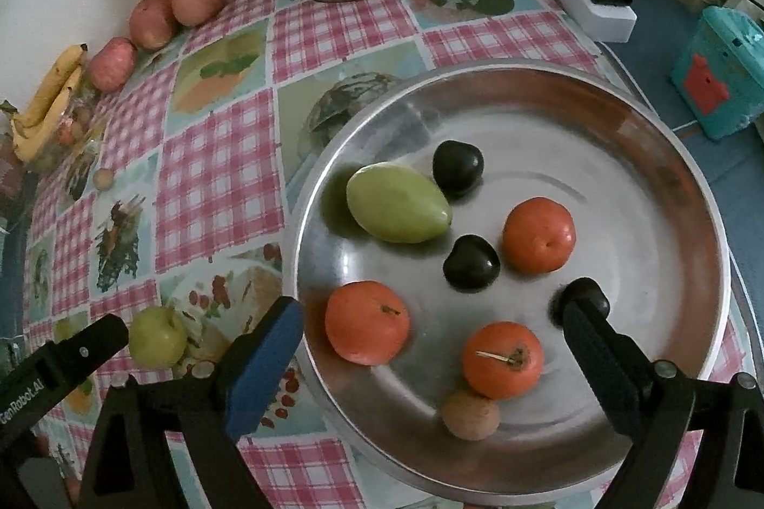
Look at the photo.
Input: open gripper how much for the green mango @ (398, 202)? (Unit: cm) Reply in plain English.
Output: The green mango @ (398, 202) has a width of 5.0cm.
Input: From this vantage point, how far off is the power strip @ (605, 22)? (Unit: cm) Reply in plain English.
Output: The power strip @ (605, 22) lies at roughly 21.6cm from the camera.
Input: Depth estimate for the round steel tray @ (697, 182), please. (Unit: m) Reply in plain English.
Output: Relative to the camera, the round steel tray @ (697, 182) sits at a depth of 0.146m.
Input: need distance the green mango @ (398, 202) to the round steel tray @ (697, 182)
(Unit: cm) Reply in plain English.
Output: The 3D distance between the green mango @ (398, 202) and the round steel tray @ (697, 182) comes to 17.0cm.
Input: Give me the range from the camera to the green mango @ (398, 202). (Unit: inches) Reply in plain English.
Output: The estimated depth of the green mango @ (398, 202) from the camera is 6.1in.
